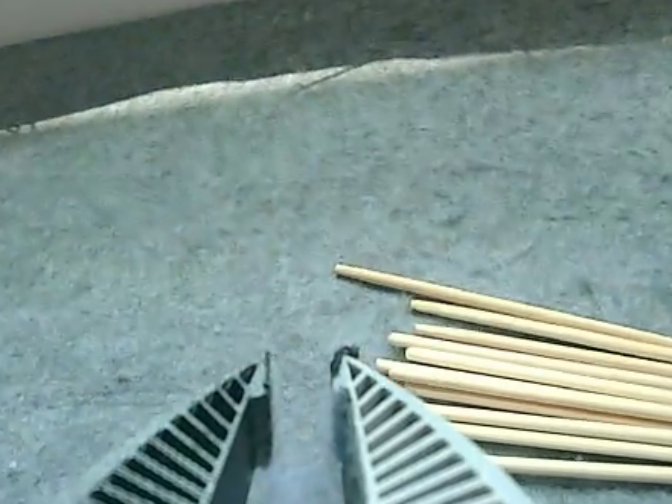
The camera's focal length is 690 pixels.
deeper object, the spot at pixel (506, 320) vs the spot at pixel (358, 206) ... The spot at pixel (358, 206)
the spot at pixel (506, 337) z-depth ... 0.297 m
lens-to-spot at pixel (165, 209) distance ... 0.381 m
more distant: the spot at pixel (418, 280) or the spot at pixel (89, 54) ... The spot at pixel (89, 54)
3D dist the spot at pixel (506, 337) to the spot at pixel (89, 54) ... 0.358 m
distance from camera to the spot at pixel (390, 133) ... 0.386 m
